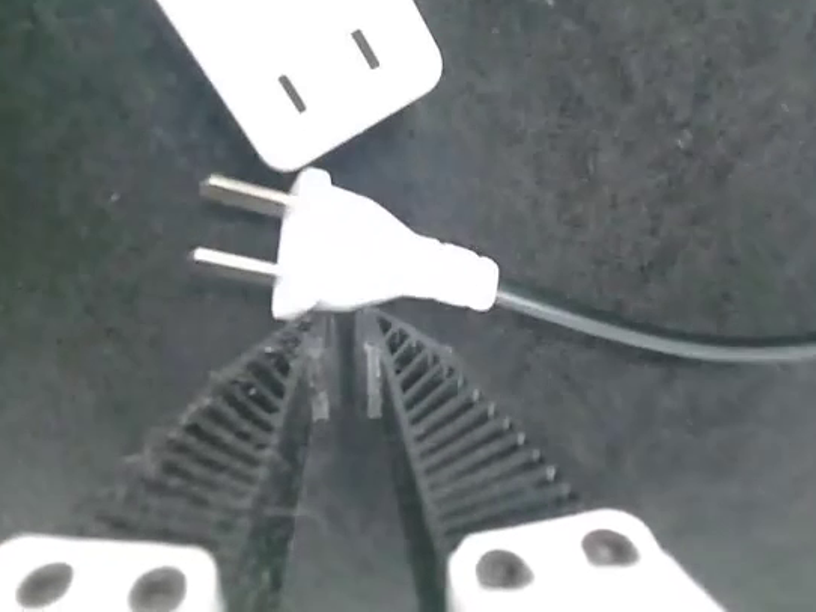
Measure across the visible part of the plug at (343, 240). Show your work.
True span ≈ 2.1 cm
Edge pixels: (341, 189), (346, 309)
Apparent span = √((346 - 341)² + (309 - 189)²) = 120 px
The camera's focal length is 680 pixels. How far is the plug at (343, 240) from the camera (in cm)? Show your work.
Distance = focal length · true span / apparent span = 680 · 2.1 / 120 = 11.9 cm
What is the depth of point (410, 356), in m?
0.12
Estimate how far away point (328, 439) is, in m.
0.14
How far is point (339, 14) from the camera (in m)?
0.10
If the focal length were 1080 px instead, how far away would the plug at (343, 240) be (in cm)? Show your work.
Distance = focal length · true span / apparent span = 1080 · 2.1 / 120 = 18.9 cm
